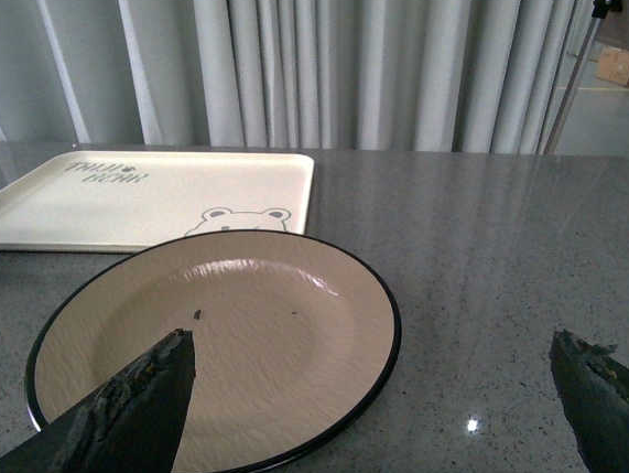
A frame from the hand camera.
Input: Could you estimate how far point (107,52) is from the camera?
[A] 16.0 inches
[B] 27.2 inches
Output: [B] 27.2 inches
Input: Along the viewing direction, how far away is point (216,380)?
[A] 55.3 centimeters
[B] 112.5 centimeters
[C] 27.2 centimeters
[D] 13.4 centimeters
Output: [C] 27.2 centimeters
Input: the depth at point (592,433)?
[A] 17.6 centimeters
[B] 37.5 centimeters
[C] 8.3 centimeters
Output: [C] 8.3 centimeters
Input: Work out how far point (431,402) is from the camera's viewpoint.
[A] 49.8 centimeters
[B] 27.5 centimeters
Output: [B] 27.5 centimeters
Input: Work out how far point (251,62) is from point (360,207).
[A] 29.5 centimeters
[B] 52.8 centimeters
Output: [A] 29.5 centimeters
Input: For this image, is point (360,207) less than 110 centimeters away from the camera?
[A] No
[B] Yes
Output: [B] Yes
